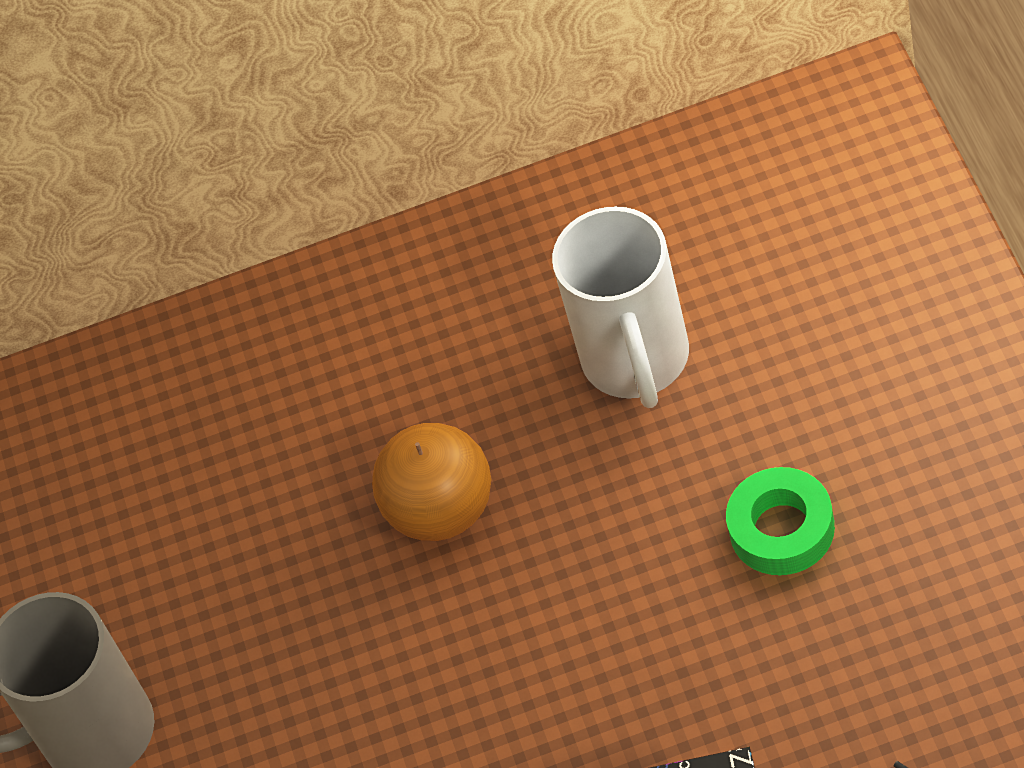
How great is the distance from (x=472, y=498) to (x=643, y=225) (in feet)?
0.615

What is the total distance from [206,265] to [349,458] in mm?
171

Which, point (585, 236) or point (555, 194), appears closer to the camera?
point (585, 236)

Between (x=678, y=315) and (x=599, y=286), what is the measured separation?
0.059 m

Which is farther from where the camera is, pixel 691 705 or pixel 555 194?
pixel 555 194

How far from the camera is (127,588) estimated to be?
1812 mm

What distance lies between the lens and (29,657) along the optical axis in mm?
1731

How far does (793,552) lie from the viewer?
1724 mm

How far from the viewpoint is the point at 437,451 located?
175.1cm

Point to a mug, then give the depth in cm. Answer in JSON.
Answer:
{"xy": [628, 325], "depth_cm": 174.1}

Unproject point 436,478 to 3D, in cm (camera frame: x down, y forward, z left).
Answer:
(5.4, 174.4, 4.3)

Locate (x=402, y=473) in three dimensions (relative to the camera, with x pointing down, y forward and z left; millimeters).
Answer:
(51, 1749, 63)

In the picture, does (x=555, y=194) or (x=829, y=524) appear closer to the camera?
(x=829, y=524)

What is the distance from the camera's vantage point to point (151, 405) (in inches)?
74.10

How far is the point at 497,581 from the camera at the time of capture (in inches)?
69.70

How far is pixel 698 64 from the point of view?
1906mm

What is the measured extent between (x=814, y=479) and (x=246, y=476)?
1.139ft

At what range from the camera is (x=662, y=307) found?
176.5 centimetres
